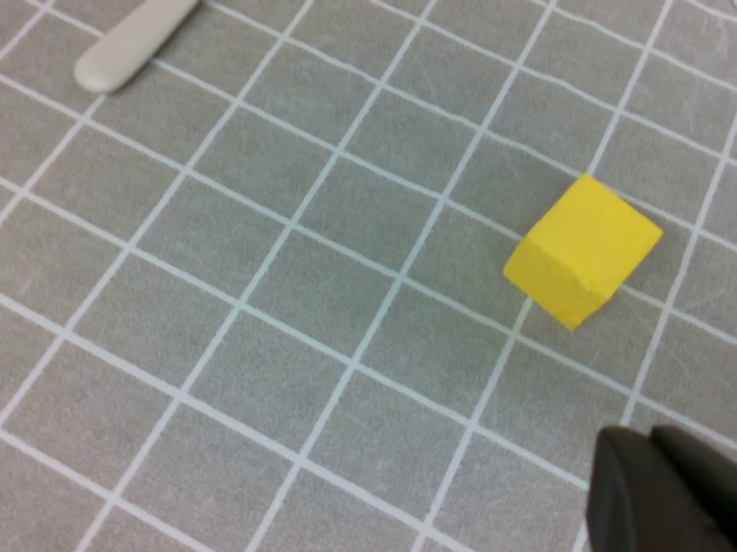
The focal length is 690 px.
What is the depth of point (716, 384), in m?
0.262
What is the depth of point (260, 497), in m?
0.235
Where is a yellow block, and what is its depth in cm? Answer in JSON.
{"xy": [582, 250], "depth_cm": 23.9}
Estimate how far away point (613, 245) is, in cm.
24.1
